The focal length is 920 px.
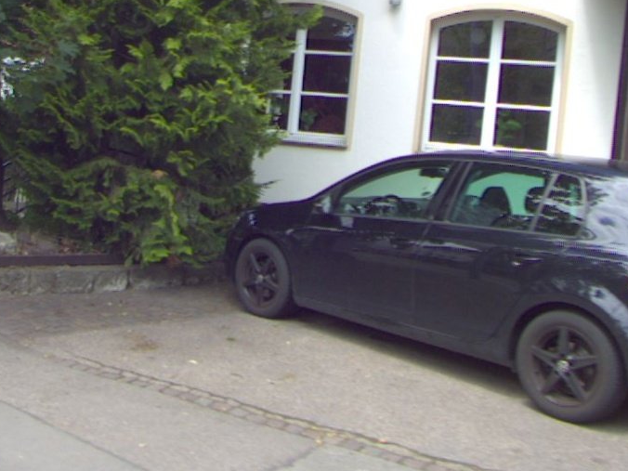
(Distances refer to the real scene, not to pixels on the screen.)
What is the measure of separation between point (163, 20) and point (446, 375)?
336 centimetres

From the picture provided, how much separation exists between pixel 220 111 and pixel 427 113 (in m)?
3.52

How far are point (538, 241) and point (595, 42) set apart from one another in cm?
464

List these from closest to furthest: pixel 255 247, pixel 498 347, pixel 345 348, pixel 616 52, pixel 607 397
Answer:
pixel 607 397 < pixel 498 347 < pixel 345 348 < pixel 255 247 < pixel 616 52

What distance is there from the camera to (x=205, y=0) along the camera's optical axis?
26.4ft

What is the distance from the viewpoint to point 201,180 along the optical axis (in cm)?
806

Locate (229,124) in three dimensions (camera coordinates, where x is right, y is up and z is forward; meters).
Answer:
(-0.69, 0.86, 7.42)

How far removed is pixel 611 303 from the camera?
5462 millimetres

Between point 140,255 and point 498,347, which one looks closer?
point 498,347

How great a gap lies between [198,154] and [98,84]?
3.28 ft

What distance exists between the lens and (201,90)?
787cm

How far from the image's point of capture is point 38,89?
6.44m

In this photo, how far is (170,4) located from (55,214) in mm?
2015

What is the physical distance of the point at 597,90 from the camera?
975 cm

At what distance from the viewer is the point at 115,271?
7716 millimetres

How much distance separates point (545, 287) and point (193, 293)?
348cm

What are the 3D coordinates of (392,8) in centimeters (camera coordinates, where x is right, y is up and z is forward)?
(83, 238, 1011)

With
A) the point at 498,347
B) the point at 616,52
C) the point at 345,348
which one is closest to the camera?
the point at 498,347

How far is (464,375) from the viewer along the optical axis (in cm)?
643

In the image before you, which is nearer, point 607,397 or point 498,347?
point 607,397

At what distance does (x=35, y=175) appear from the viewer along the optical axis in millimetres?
7353

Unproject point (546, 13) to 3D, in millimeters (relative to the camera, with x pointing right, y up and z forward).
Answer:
(2343, 2212, 9804)
